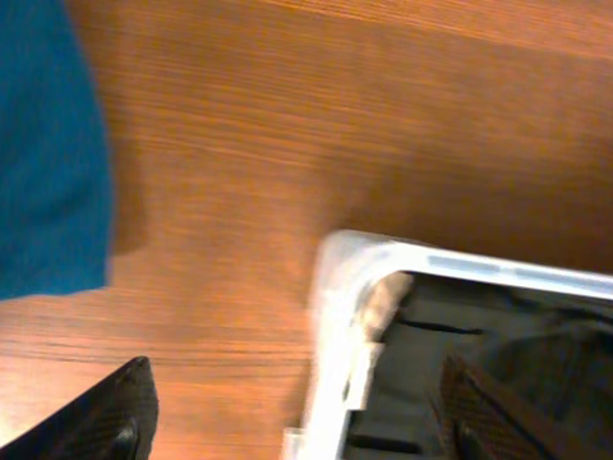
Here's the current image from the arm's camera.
**From the camera, how far is the surface at x=422, y=337?
A: 0.421 meters
B: 1.017 meters
C: 0.270 meters
D: 0.654 meters**
C

**Tell me which of the surface at x=307, y=210 and the surface at x=95, y=226 sits nearer to the lens.
A: the surface at x=95, y=226
B: the surface at x=307, y=210**
A

**Less than 0.2 meters between the lens and the surface at x=157, y=138?
A: No
B: Yes**
A

**How far does the surface at x=215, y=205 lie from the point of view of this shot?
A: 0.149 meters
B: 0.297 meters**
B

**If you stretched a string from the surface at x=326, y=175 straight to the surface at x=215, y=205, how long would it be?
A: 0.083 meters
B: 0.163 meters
C: 0.022 meters
D: 0.042 meters**
A

**distance from camera to the surface at x=5, y=293?
A: 0.159 meters
B: 0.245 meters**
B

**Quick sanity check: the surface at x=326, y=175 more than 0.5 meters out from the camera?
A: Yes
B: No**
B

**What distance separates the surface at x=422, y=337 from the surface at x=307, y=210?
A: 0.119 meters
B: 0.054 meters
C: 0.260 meters
D: 0.025 meters**
A

